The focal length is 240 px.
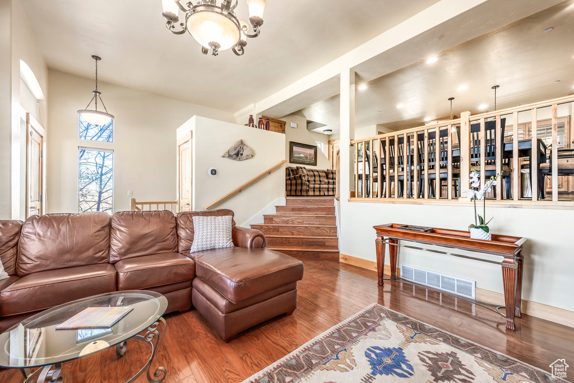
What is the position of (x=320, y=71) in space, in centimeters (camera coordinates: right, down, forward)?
(60, -211, 417)

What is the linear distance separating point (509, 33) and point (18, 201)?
20.8 feet

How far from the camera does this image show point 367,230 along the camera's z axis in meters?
3.41

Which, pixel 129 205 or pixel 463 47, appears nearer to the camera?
pixel 463 47

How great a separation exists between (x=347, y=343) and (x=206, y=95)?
5.36 metres

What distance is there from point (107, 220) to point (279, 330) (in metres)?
1.98

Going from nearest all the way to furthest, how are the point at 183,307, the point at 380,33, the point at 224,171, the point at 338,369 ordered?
1. the point at 338,369
2. the point at 183,307
3. the point at 380,33
4. the point at 224,171

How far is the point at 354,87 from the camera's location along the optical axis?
151 inches

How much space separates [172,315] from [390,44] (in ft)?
13.2

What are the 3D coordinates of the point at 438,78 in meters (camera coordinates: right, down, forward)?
(2.87, -2.13, 4.49)

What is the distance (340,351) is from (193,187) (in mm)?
3299

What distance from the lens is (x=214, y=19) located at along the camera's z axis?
1.69 metres

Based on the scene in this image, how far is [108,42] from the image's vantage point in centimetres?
346

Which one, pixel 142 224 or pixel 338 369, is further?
pixel 142 224

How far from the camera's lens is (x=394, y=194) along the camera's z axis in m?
3.21

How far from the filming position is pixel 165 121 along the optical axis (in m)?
5.43

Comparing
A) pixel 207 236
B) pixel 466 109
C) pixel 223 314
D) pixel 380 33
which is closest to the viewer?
pixel 223 314

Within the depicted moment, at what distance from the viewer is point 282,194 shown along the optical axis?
5.24 m

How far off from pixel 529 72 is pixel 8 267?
288 inches

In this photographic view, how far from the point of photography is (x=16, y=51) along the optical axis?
2574 mm

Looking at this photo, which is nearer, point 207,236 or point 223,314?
point 223,314

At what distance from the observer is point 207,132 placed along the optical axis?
4.09 metres

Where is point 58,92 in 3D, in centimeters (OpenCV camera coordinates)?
(-413, -178, 429)
